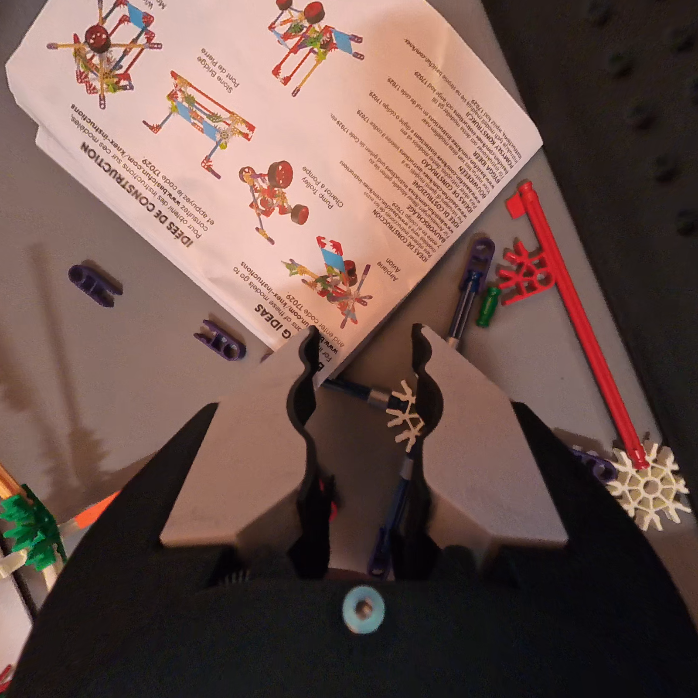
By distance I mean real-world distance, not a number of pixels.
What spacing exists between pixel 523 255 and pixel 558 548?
4.95 inches

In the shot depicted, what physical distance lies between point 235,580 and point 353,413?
4.03 inches

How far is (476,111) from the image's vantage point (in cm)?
14.6

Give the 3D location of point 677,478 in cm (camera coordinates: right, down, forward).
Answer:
(14.2, 5.6, 14.1)

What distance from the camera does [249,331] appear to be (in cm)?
16.9

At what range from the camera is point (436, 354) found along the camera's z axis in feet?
0.365

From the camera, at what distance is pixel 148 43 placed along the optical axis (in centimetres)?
15.1

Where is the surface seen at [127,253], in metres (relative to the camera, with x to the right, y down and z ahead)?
(-0.105, -0.045, 0.178)

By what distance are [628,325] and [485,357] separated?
0.059 m

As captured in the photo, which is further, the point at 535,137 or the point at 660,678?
the point at 535,137

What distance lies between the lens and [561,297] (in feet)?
0.493

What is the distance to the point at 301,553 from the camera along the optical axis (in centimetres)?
15.7

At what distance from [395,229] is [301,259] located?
0.135 feet

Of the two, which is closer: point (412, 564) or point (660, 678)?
point (660, 678)

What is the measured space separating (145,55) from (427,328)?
6.20 inches

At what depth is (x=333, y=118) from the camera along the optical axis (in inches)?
5.80

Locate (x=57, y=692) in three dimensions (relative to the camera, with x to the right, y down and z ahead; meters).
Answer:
(-0.037, 0.044, 0.045)

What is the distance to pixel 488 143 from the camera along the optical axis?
0.148m

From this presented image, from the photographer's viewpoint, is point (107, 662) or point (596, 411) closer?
point (107, 662)

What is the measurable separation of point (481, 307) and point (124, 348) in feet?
0.559

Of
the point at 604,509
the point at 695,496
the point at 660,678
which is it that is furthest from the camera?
the point at 695,496

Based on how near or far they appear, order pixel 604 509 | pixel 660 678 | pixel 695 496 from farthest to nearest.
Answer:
pixel 695 496
pixel 604 509
pixel 660 678

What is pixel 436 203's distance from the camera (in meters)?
0.146
